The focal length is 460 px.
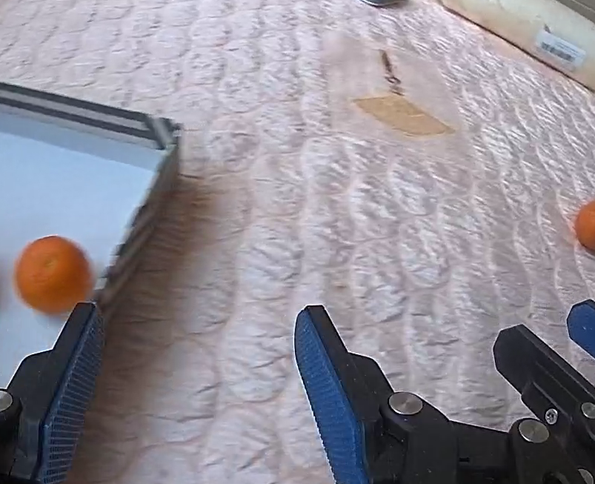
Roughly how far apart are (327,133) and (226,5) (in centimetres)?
16.4

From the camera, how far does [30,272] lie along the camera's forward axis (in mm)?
153

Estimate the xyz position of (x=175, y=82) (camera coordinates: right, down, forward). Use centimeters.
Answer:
(-7.6, -10.3, 27.3)

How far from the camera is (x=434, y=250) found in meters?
0.243

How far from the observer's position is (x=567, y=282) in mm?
256

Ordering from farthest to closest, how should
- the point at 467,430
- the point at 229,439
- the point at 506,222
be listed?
the point at 506,222
the point at 229,439
the point at 467,430

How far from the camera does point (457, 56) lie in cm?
38.4

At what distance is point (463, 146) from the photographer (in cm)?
30.4

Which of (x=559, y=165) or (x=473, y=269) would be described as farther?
(x=559, y=165)

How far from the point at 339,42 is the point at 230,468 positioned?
0.316m

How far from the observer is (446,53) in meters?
0.383

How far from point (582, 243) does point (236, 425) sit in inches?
10.11

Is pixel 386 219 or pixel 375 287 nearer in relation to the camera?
pixel 375 287

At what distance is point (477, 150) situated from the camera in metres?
0.307

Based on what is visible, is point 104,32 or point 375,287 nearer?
point 375,287

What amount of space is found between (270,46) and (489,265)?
0.712 feet

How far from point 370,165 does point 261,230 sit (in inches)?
3.39

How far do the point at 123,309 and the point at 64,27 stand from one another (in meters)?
0.246

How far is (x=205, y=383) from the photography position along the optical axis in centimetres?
17.5

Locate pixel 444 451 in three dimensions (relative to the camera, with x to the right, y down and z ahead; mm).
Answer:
(27, 36, 72)

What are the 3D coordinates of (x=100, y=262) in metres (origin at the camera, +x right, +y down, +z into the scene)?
(-0.087, 0.010, 0.191)

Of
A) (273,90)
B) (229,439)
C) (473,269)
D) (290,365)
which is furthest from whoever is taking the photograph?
(273,90)

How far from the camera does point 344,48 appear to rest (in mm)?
344
